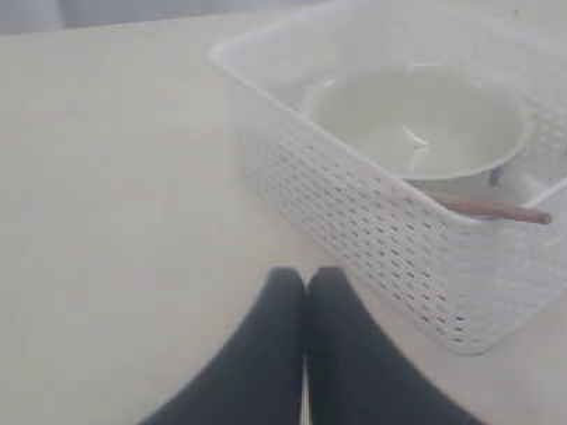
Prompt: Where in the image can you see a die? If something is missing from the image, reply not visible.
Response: not visible

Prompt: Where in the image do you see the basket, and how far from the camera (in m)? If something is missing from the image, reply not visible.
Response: (355, 220), 0.335 m

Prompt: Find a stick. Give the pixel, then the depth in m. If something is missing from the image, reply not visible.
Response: (494, 209), 0.267 m

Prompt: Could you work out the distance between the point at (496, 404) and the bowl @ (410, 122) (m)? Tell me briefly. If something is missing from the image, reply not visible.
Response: I get 0.214 m.

